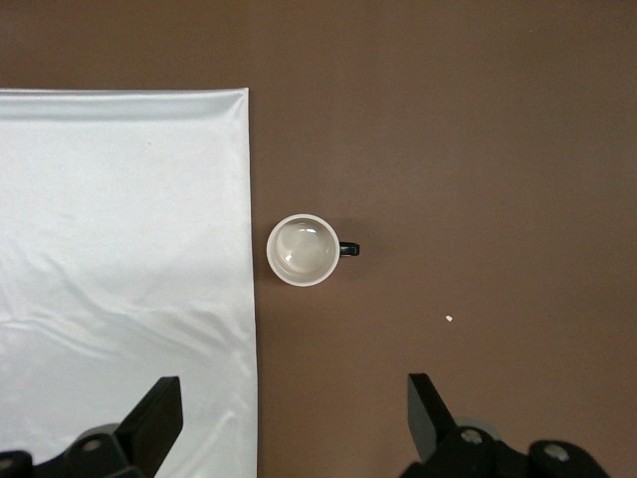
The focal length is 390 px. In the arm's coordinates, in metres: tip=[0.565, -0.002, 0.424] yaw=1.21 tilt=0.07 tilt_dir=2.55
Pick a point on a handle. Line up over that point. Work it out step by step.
Handle: at (348, 248)
Going straight down, the gripper lands at: (306, 267)
Gap right in the image ≈ 0.061 m
Gap up in the image ≈ 0.029 m
Image right, in the arm's axes = (cos(yaw), sin(yaw)) = (cos(1.21), sin(1.21)) = (0.353, 0.936)
Image up, in the arm's axes = (-sin(yaw), cos(yaw)) = (-0.936, 0.353)
Move = gap right × image right + gap up × image up = 0.061 × (0.353, 0.936) + 0.029 × (-0.936, 0.353) = (-0.006, 0.067) m
Target = tip + move = (0.565, -0.002) + (-0.006, 0.067) = (0.559, 0.065) m
Length of the move = √((-0.006)² + 0.067²) = 0.067 m
Lined up before the move (within 0.02 m)? 0.067 ≥ 0.02, so no
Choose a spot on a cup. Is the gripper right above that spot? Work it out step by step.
Cup: at (306, 249)
Going straight down, the gripper lands at: (306, 267)
Gap right in the image ≈ -0.001 m
Gap up in the image ≈ 0.028 m
Image right, in the arm's axes = (cos(yaw), sin(yaw)) = (cos(1.21), sin(1.21)) = (0.353, 0.936)
Image up, in the arm's axes = (-sin(yaw), cos(yaw)) = (-0.936, 0.353)
Move = gap right × image right + gap up × image up = -0.001 × (0.353, 0.936) + 0.028 × (-0.936, 0.353) = (-0.027, 0.009) m
Target = tip + move = (0.565, -0.002) + (-0.027, 0.009) = (0.538, 0.007) m
Length of the move = √((-0.027)² + 0.009²) = 0.028 m
Lined up (within 0.02 m)? 0.028 ≥ 0.02, so no
